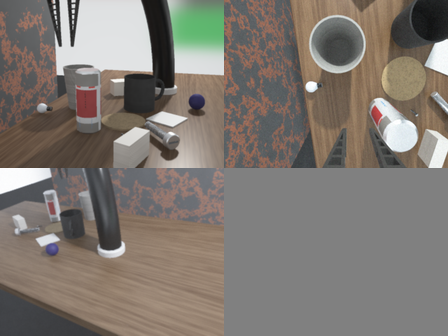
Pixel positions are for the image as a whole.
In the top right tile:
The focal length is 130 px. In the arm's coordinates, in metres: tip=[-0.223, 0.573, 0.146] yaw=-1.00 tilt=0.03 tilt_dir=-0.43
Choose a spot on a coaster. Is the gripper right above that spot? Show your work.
Coaster: pixel (403, 78)
Where the gripper would land: (350, 94)
Offset right in the picture ≈ 0.126 m
Offset up in the picture ≈ 0.038 m
Picture right, in the arm's axes = (cos(yaw), sin(yaw)) = (cos(-1.00), sin(-1.00)) = (0.540, -0.841)
Picture up, in the arm's axes = (-sin(yaw), cos(yaw)) = (0.841, 0.540)
Move = offset right × picture right + offset up × picture up = 0.126 × (0.540, -0.841) + 0.038 × (0.841, 0.540) = (0.100, -0.085) m
Target = tip + move = (-0.223, 0.573) + (0.100, -0.085) = (-0.123, 0.488) m
Length of the move = √(0.100² + (-0.085)²) = 0.131 m
Lined up (within 0.02 m)? 0.131 ≥ 0.02, so no
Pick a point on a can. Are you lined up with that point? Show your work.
Can: pixel (393, 126)
Where the gripper would land: (350, 94)
Offset right in the picture ≈ 0.056 m
Offset up in the picture ≈ -0.016 m
Picture right, in the arm's axes = (cos(yaw), sin(yaw)) = (cos(-1.00), sin(-1.00)) = (0.540, -0.841)
Picture up, in the arm's axes = (-sin(yaw), cos(yaw)) = (0.841, 0.540)
Move = offset right × picture right + offset up × picture up = 0.056 × (0.540, -0.841) + (-0.016) × (0.841, 0.540) = (0.017, -0.056) m
Target = tip + move = (-0.223, 0.573) + (0.017, -0.056) = (-0.206, 0.517) m
Length of the move = √(0.017² + (-0.056)²) = 0.059 m
Lined up (within 0.02 m)? 0.059 ≥ 0.02, so no
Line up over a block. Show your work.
Block: pixel (433, 149)
Where the gripper would land: (350, 94)
Offset right in the picture ≈ 0.182 m
Offset up in the picture ≈ -0.118 m
Picture right, in the arm's axes = (cos(yaw), sin(yaw)) = (cos(-1.00), sin(-1.00)) = (0.540, -0.841)
Picture up, in the arm's axes = (-sin(yaw), cos(yaw)) = (0.841, 0.540)
Move = offset right × picture right + offset up × picture up = 0.182 × (0.540, -0.841) + (-0.118) × (0.841, 0.540) = (-0.001, -0.217) m
Target = tip + move = (-0.223, 0.573) + (-0.001, -0.217) = (-0.224, 0.356) m
Length of the move = √((-0.001)² + (-0.217)²) = 0.217 m
Lined up already (within 0.02 m)? 0.217 ≥ 0.02, so no
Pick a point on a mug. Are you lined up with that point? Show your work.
Mug: pixel (427, 19)
Where the gripper would land: (350, 94)
Offset right in the picture ≈ 0.170 m
Offset up in the picture ≈ 0.168 m
Picture right, in the arm's axes = (cos(yaw), sin(yaw)) = (cos(-1.00), sin(-1.00)) = (0.540, -0.841)
Picture up, in the arm's axes = (-sin(yaw), cos(yaw)) = (0.841, 0.540)
Move = offset right × picture right + offset up × picture up = 0.170 × (0.540, -0.841) + 0.168 × (0.841, 0.540) = (0.233, -0.052) m
Target = tip + move = (-0.223, 0.573) + (0.233, -0.052) = (0.010, 0.521) m
Length of the move = √(0.233² + (-0.052)²) = 0.239 m
Lined up (within 0.02 m)? 0.239 ≥ 0.02, so no
